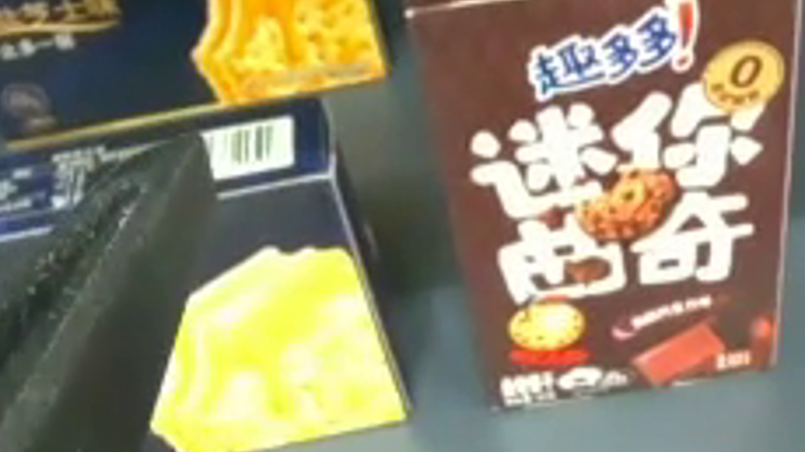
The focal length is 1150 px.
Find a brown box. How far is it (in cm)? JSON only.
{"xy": [603, 12], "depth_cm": 26.1}
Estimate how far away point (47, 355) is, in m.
0.091
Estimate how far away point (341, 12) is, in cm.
46.5
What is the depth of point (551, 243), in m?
0.312
